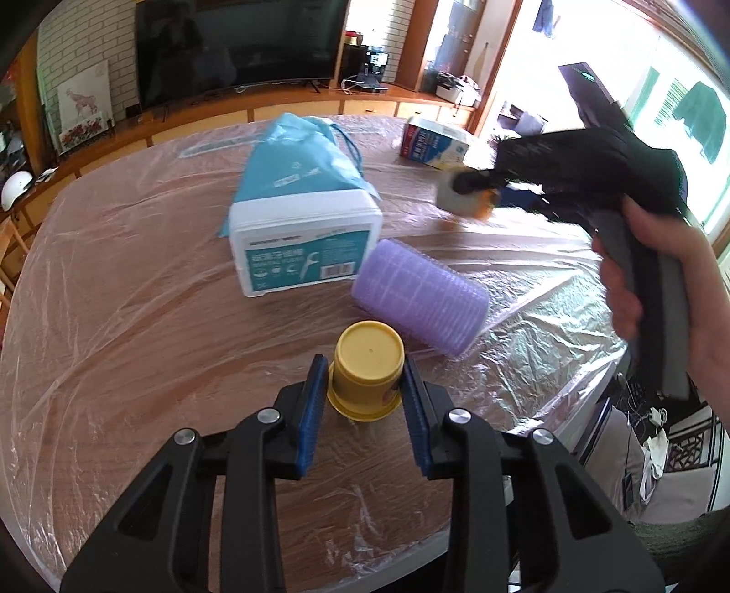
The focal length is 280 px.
Question: The white floss-pick box near [305, 241] closer than 8 centimetres to the lens?
Answer: No

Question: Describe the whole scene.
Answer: A black gripper reaches over a table covered in plastic sheeting, with a small yellow cylinder between its fingers. A purple cylinder, a white box with a teal label, a light blue item with a strap and another small box are also on the table. On the right a hand holds a second black gripper, and a television stands on a wooden cabinet at the back.

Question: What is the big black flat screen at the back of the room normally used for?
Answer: It is normally used for watching shows and videos.

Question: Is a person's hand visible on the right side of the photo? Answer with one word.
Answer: Yes

